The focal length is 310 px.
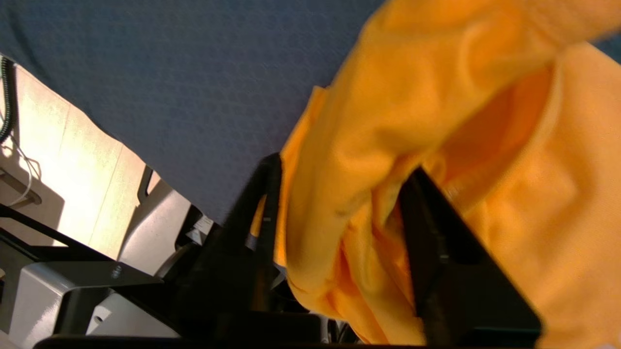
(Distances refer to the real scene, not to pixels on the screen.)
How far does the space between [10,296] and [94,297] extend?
0.085 meters

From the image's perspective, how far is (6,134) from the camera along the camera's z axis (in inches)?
43.63

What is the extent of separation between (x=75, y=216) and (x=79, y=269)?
1038mm

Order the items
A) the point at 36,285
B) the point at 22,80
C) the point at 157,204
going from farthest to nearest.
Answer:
the point at 22,80
the point at 157,204
the point at 36,285

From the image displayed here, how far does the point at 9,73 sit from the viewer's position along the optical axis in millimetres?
1036

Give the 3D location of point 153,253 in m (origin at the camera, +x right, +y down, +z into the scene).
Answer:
(-0.366, 0.179, 0.713)

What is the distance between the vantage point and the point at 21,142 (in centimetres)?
111.7

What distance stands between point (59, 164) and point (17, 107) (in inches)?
9.10

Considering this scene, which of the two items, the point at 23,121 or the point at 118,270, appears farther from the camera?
the point at 23,121

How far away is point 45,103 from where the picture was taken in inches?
41.02

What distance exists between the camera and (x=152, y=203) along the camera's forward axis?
68.8 cm

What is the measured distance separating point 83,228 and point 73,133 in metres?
0.374

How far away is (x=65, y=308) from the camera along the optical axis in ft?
1.070

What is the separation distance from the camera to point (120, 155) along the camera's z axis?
1.030m

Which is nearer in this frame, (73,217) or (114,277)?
(114,277)

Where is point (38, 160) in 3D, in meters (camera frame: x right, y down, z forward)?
(-1.000, -0.057, 1.124)

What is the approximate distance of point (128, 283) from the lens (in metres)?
0.365

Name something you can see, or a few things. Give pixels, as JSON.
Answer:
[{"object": "garment", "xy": [485, 96]}]
